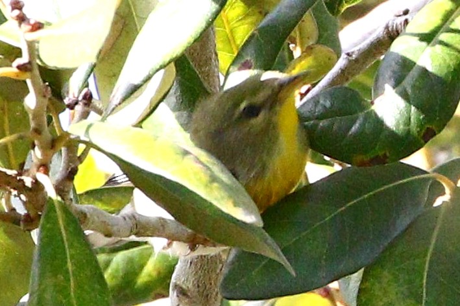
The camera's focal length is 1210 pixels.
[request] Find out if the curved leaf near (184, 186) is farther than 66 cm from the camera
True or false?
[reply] False
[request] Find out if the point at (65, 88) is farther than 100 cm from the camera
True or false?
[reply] False
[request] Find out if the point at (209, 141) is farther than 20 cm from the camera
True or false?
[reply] True
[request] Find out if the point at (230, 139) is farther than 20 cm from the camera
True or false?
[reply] True
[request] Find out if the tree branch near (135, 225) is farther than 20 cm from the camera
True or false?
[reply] True
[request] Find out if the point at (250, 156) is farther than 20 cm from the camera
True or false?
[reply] True
